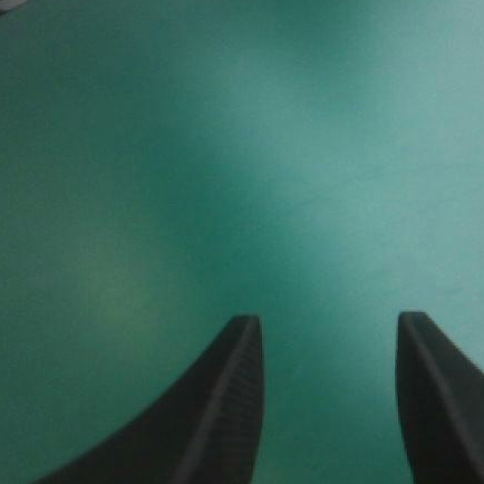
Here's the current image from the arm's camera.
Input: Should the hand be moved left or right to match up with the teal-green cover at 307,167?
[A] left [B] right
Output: A
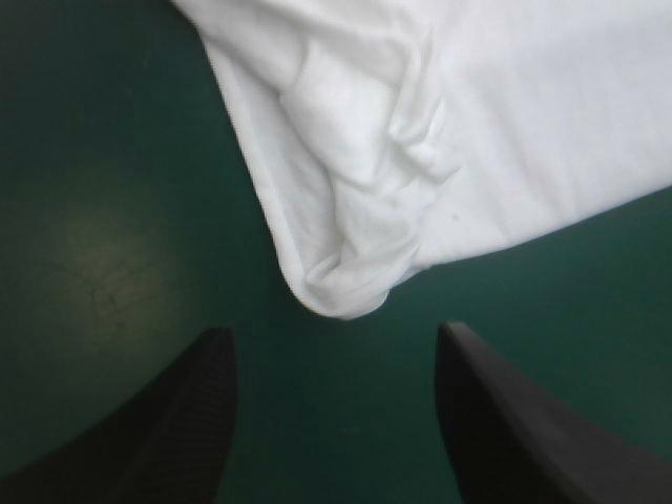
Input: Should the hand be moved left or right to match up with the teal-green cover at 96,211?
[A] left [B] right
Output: A
